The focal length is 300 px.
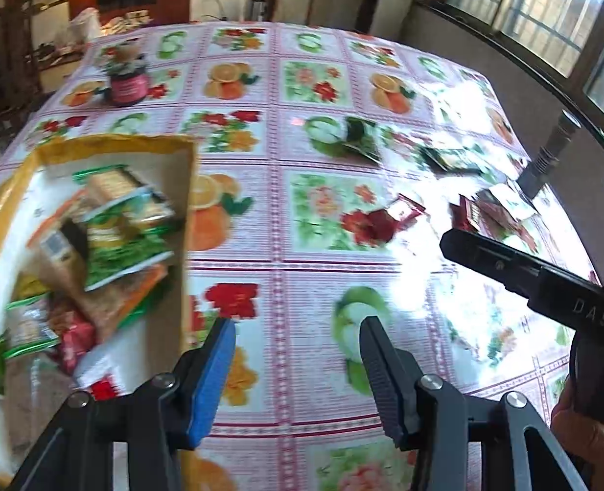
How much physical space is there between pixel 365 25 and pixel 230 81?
186.2 cm

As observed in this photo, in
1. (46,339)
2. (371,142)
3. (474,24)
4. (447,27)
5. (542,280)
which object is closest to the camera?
(542,280)

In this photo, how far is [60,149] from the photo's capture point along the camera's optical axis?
21.8 centimetres

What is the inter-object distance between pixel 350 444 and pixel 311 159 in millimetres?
268

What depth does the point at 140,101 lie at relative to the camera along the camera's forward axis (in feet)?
1.130

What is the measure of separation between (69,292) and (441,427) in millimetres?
205

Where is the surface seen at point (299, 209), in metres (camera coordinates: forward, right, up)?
(0.271, -0.002, 0.033)

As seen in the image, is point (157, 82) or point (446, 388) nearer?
point (446, 388)

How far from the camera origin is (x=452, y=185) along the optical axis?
34.3cm

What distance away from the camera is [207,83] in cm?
38.0

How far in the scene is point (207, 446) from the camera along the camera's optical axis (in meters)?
0.149

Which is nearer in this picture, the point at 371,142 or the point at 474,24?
the point at 371,142

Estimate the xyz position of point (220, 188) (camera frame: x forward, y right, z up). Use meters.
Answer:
(0.272, -0.076, 0.053)

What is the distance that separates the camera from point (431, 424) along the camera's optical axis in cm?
6.1

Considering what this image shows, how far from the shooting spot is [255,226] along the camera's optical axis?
25.3 cm

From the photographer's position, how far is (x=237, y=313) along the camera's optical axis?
0.206 metres

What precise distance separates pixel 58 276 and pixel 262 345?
0.151 metres

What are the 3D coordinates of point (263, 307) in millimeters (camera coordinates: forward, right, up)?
(212, -28, -45)

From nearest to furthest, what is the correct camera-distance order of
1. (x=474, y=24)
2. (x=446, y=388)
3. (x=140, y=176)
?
(x=446, y=388) < (x=140, y=176) < (x=474, y=24)

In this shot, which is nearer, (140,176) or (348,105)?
(140,176)

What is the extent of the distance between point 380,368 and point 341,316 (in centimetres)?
12.7

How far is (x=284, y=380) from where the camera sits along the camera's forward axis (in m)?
0.184

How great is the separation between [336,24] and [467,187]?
2.163 m
